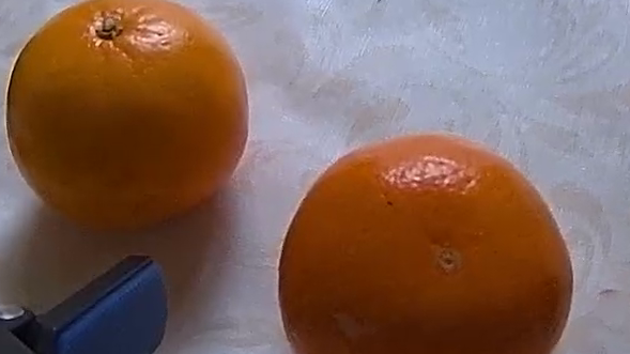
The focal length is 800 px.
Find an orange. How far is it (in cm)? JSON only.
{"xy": [425, 279], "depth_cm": 12.7}
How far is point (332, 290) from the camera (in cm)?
12.9
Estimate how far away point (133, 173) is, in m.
0.162
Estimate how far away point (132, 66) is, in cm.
16.2
